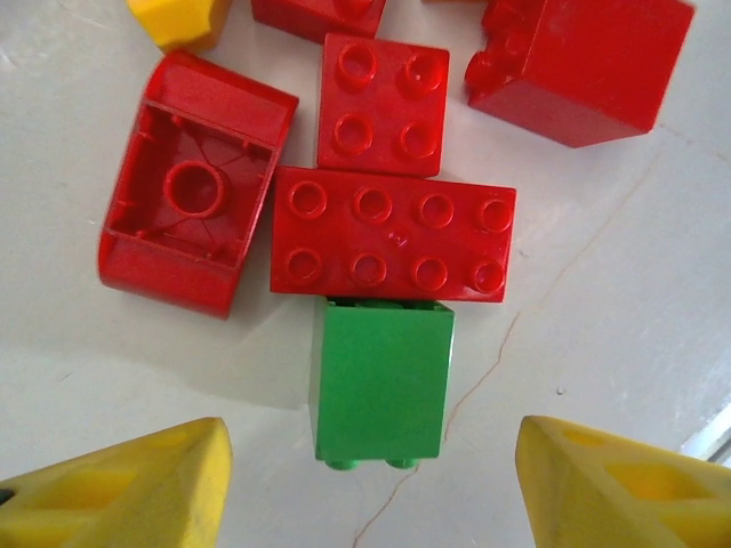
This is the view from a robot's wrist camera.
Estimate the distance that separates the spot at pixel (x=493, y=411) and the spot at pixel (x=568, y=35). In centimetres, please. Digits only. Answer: 11.1
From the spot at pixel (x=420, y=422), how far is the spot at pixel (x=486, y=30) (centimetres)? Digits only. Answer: 11.0
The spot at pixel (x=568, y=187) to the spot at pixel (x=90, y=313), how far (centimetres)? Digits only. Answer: 14.6
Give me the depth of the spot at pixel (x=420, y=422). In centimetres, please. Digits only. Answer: 10.9
